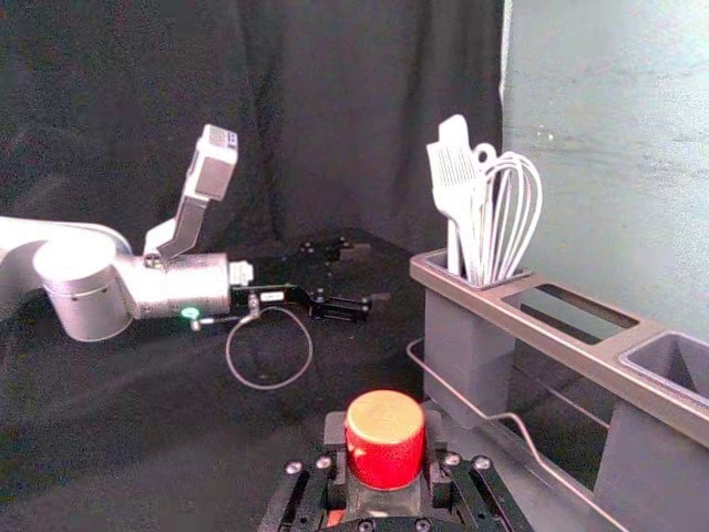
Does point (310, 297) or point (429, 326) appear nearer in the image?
point (429, 326)

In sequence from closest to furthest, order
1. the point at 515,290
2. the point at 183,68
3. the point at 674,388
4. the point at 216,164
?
the point at 674,388
the point at 515,290
the point at 216,164
the point at 183,68

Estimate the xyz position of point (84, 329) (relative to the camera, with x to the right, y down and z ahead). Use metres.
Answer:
(-0.230, 0.054, 0.370)

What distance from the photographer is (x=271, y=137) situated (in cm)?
79.3

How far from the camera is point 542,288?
11.37 inches

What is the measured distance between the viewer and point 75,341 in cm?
53.9

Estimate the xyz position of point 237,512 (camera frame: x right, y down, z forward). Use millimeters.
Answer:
(-86, 181, 319)

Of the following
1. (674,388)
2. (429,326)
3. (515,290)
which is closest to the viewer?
(674,388)

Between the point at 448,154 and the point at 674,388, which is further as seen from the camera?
the point at 448,154

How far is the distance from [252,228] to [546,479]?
0.658 m

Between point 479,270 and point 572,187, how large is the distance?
61.8cm

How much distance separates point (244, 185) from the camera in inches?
31.18

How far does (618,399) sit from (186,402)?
1.227 ft

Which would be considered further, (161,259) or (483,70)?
(483,70)

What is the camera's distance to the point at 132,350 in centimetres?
51.7

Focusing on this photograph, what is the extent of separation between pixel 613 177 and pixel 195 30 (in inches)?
28.52

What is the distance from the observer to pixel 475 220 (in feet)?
0.976

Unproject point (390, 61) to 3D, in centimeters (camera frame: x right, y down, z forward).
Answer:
(6.9, -38.7, 81.7)

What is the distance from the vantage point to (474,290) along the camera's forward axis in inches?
10.96

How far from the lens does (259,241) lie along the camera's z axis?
85.5 centimetres

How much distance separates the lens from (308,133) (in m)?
0.819

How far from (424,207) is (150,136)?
557mm

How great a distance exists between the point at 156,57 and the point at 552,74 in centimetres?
67.4
